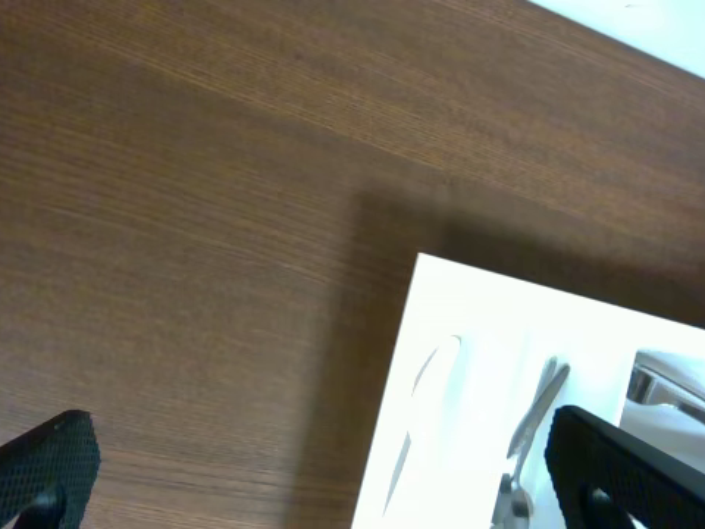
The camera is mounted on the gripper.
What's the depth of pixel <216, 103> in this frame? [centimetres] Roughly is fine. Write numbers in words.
thirty-two centimetres
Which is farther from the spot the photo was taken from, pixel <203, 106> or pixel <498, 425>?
pixel <498, 425>
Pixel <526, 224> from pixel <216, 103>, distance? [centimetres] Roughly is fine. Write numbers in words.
twenty-five centimetres
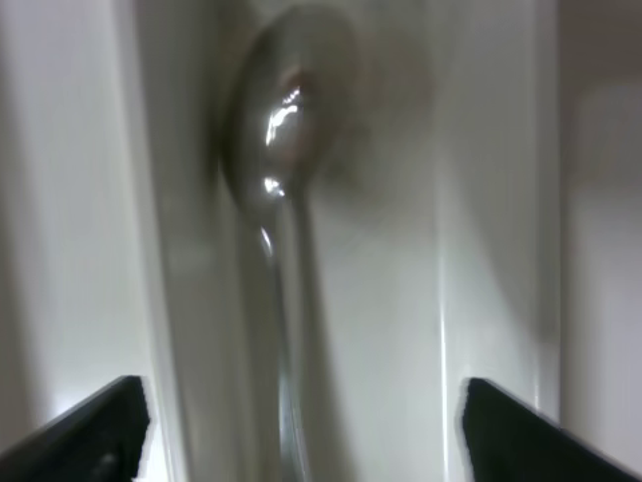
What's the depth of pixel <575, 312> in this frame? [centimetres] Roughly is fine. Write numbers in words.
sixteen centimetres
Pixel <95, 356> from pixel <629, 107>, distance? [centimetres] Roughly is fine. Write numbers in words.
twenty-one centimetres
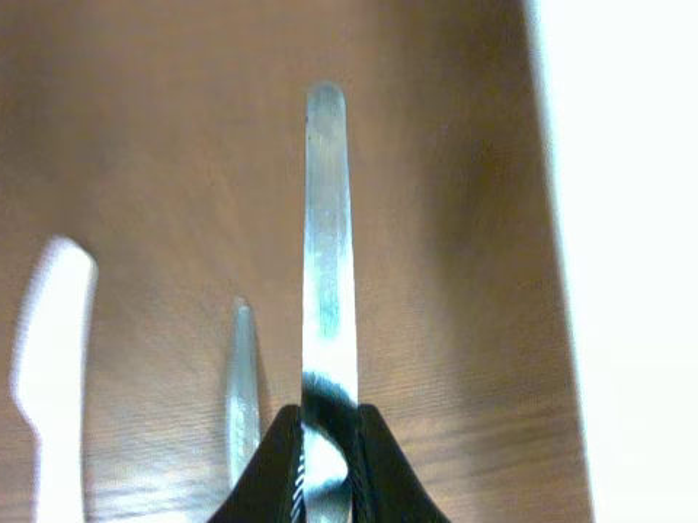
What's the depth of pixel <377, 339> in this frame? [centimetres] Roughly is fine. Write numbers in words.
nineteen centimetres
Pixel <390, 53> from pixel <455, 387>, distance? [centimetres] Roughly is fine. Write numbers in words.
thirteen centimetres
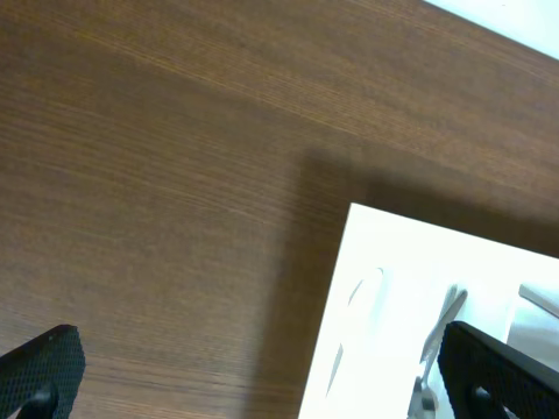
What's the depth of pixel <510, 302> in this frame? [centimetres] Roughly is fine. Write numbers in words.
thirty-five centimetres
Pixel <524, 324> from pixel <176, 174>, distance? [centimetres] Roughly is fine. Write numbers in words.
thirty-nine centimetres
